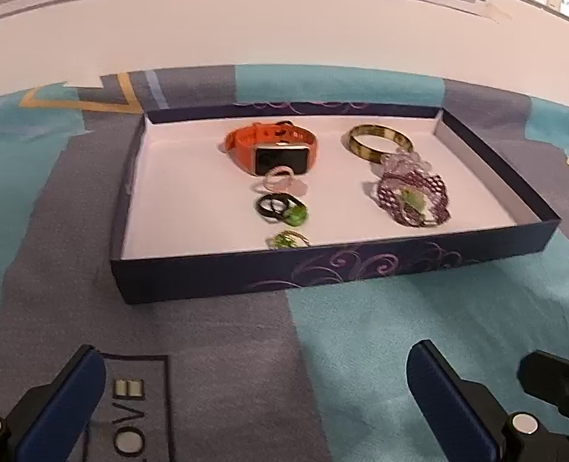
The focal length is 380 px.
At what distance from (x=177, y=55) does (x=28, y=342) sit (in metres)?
0.32

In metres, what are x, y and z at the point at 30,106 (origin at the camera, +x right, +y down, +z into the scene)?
(-0.271, -0.138, 0.322)

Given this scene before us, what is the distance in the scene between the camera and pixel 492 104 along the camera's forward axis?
17.07 inches

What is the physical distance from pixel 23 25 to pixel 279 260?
14.84 inches

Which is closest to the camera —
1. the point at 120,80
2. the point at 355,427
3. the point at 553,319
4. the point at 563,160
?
the point at 355,427

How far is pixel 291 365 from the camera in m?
0.17

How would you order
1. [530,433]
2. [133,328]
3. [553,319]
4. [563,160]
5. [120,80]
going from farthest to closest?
[563,160] > [120,80] > [553,319] > [133,328] > [530,433]

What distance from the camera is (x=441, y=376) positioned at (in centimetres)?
8.7

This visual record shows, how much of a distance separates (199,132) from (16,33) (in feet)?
0.82

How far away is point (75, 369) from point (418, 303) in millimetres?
173

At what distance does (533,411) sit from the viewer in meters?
0.14

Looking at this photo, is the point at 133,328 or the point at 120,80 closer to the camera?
the point at 133,328

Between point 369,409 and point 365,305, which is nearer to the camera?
point 369,409

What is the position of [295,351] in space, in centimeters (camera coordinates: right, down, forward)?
(0.6, 5.7, 17.1)

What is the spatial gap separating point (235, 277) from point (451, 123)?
28.4 cm

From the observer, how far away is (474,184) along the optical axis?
301mm

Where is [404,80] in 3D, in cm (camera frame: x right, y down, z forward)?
(14.4, -17.6, 40.2)

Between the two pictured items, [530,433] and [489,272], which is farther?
[489,272]

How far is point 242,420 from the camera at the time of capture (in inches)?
5.59

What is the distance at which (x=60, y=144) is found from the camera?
306 millimetres

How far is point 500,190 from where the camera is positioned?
28.5cm

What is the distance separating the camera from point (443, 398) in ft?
0.27
